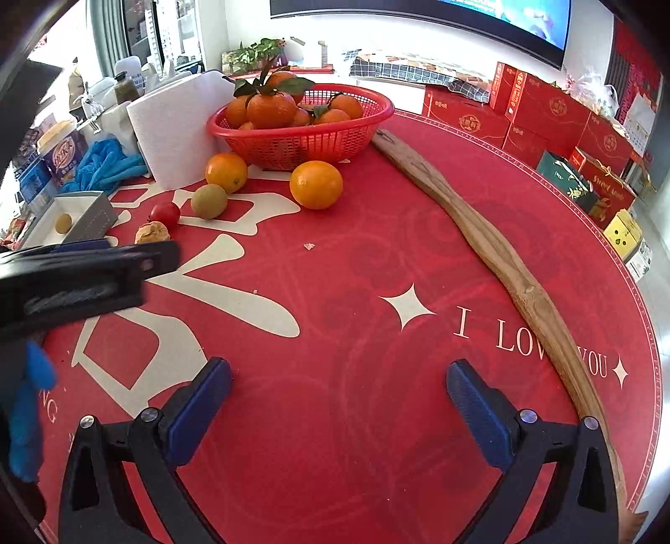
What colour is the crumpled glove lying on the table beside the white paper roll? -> The crumpled glove is blue.
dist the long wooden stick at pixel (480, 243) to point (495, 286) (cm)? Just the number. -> 2.9
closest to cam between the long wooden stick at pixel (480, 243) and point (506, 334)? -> point (506, 334)
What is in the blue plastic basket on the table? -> The basket is red; it holds oranges.
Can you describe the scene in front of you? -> You are looking over a round table with a patterned cover, with a basket of fruit, a few loose round items and a long piece of wood on it. Boxes are stacked beyond the table on the right, and assorted bottles and containers crowd the left. A screen hangs on the wall at the back, and your gripper jaws are in the foreground.
